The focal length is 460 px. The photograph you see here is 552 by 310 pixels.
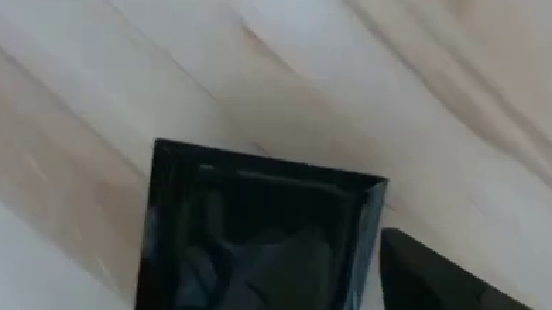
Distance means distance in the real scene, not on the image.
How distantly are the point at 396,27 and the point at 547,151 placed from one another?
6.1cm

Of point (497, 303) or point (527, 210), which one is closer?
point (497, 303)

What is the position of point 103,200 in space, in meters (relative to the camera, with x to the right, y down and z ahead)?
(-0.051, 0.014, 0.141)

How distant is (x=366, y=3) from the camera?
13.1 cm

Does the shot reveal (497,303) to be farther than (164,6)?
No

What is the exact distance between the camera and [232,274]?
12.9cm

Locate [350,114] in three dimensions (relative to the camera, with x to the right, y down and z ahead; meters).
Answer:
(0.022, -0.012, 0.136)

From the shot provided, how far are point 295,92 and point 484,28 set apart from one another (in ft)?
0.192

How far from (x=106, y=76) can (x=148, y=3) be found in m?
0.024

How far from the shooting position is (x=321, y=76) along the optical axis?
134 millimetres

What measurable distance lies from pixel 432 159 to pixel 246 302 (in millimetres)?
88

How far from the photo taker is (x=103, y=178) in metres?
0.140

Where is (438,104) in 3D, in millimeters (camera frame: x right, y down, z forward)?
(49, -15, 135)

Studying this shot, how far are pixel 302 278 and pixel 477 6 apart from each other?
99mm

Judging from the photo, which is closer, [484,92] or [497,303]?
[497,303]

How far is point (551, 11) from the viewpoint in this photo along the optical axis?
0.130m

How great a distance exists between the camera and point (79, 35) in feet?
0.441

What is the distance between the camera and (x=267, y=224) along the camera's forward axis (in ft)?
0.417

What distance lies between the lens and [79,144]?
0.455 feet

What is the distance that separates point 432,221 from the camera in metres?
0.139
